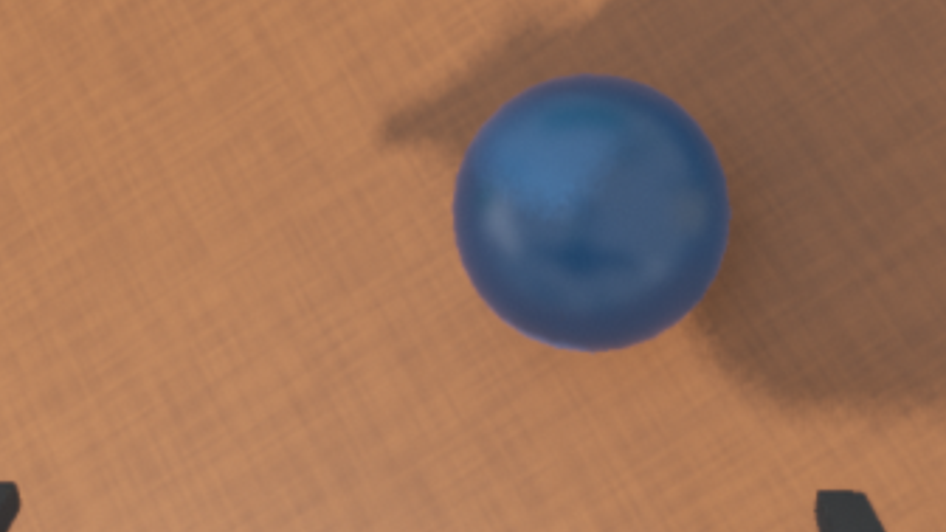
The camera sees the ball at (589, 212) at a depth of 0.168 meters.
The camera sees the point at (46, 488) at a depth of 0.216 meters.
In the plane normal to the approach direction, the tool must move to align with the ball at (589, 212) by 0.021 meters right and 0.020 meters up.
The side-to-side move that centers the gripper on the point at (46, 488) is 0.073 meters left.
